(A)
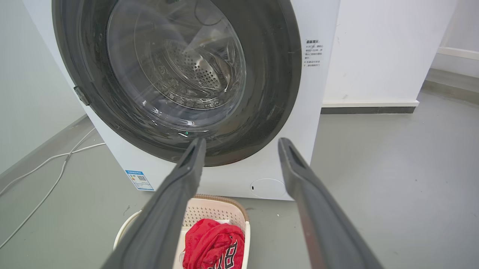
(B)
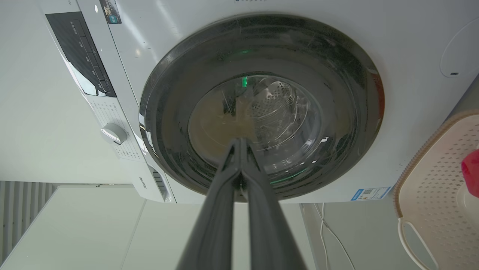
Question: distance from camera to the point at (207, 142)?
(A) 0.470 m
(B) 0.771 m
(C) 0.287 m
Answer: A

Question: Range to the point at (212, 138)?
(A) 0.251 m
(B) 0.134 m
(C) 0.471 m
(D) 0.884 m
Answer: C

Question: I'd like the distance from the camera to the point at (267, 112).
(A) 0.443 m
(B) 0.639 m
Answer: A

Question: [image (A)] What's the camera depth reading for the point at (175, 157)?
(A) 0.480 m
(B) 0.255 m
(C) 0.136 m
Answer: A

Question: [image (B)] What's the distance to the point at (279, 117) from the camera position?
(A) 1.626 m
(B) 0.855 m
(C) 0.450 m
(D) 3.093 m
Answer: C

